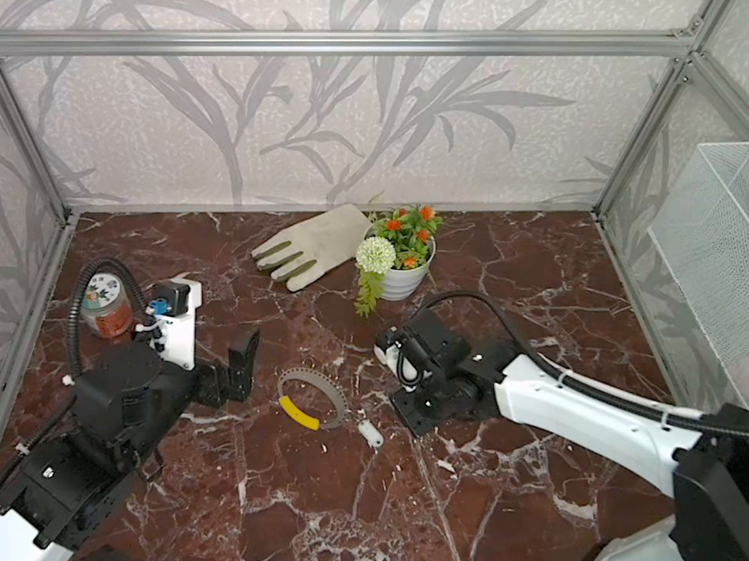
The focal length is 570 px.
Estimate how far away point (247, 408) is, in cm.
94.7
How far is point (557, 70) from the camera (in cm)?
104.7
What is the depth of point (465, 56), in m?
1.023
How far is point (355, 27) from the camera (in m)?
0.976
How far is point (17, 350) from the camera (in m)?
1.073
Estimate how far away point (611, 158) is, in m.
1.198
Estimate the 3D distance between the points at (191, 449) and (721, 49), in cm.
108.4
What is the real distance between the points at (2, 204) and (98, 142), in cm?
21.5
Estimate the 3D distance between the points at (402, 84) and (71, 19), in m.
0.586
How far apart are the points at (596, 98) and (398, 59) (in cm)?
39.7
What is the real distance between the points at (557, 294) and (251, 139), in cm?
67.4
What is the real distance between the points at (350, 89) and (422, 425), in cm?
62.5
